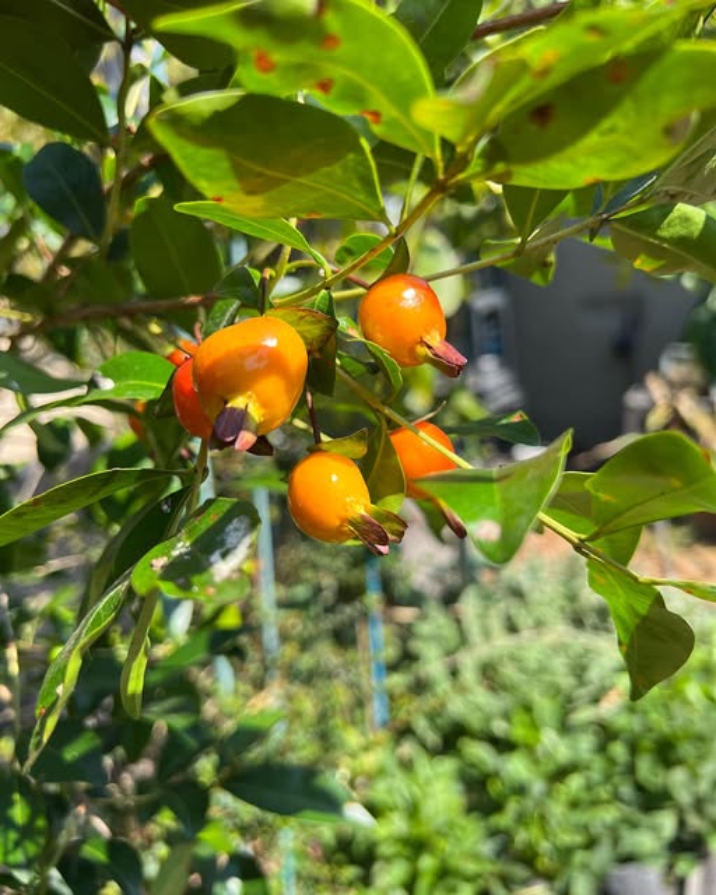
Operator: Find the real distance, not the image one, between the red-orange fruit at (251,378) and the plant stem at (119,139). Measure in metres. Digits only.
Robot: 0.133
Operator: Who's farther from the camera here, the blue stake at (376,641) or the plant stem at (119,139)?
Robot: blue stake
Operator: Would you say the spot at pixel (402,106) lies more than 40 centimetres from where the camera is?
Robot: no
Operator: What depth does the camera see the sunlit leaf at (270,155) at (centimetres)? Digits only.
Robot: 27.3
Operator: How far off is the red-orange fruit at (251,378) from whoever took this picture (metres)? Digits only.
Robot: 0.289
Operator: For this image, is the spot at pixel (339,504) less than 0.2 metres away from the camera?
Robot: no
